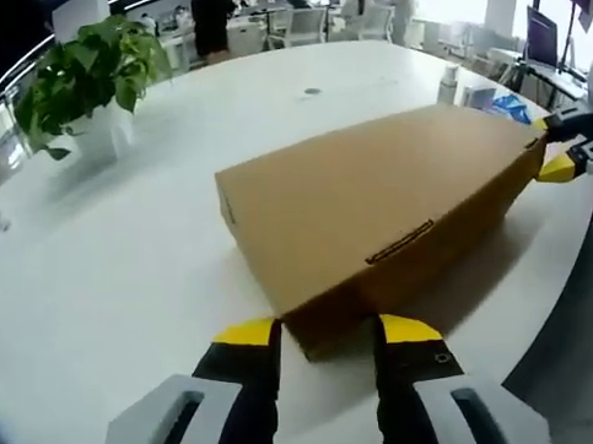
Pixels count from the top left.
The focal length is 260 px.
Give me the range from the camera to the closed brown cardboard shoe box seen at [375, 206]. 0.125m.
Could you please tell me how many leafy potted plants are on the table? There is one leafy potted plant on the table.
How far do you reckon the large white table seen at [111, 267] is from the closed brown cardboard shoe box seen at [375, 206]? 0.320m.
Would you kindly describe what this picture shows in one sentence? Black and yellow gripper fingers are at a brown cardboard box on a white table in an office, with a leafy green plant to the left.
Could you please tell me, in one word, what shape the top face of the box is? Rectangular
distance from camera to the spot at [456, 212]? 0.116m.
Camera-to-spot at [262, 4] range? 2.414m.
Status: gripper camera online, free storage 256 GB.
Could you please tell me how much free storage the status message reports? 256 GB
